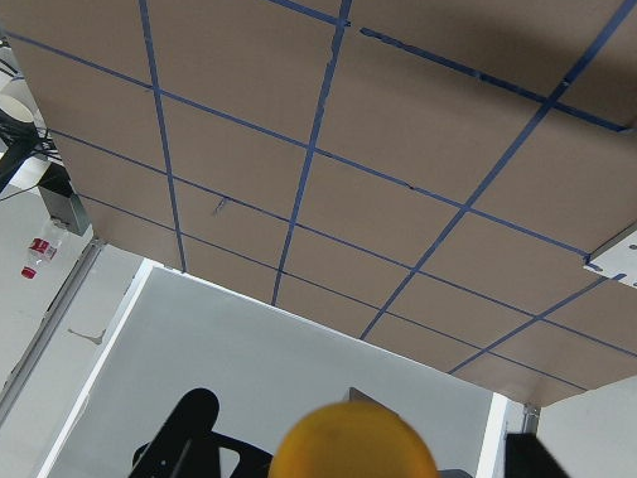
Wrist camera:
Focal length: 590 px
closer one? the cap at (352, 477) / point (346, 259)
the cap at (352, 477)
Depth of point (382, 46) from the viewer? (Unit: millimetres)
641 millimetres
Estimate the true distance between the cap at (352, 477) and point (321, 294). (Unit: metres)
1.198 metres
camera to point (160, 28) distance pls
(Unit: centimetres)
73.5 centimetres
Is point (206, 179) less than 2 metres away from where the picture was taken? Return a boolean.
true
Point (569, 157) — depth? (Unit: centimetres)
69.3 centimetres
